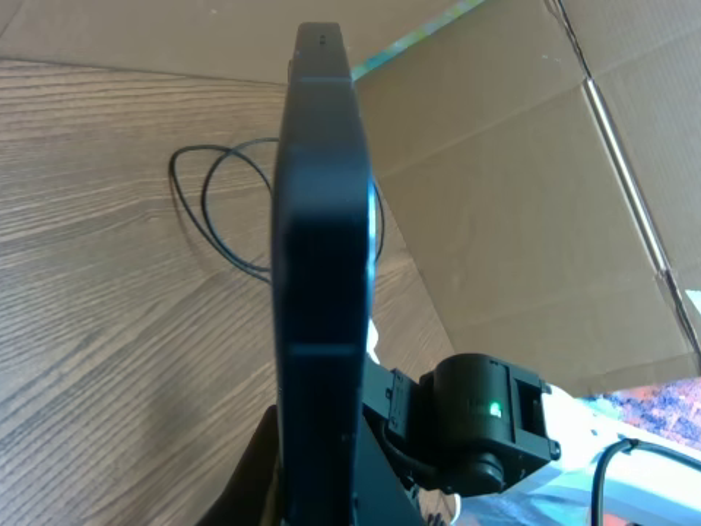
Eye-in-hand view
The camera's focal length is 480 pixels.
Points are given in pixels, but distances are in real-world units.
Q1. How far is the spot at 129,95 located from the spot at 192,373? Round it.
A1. 32 cm.

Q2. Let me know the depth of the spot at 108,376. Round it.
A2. 39 cm.

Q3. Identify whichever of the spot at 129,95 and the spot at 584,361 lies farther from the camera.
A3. The spot at 584,361.

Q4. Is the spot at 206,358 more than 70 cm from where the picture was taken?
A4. No.

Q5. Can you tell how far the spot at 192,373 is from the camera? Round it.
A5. 46 cm.

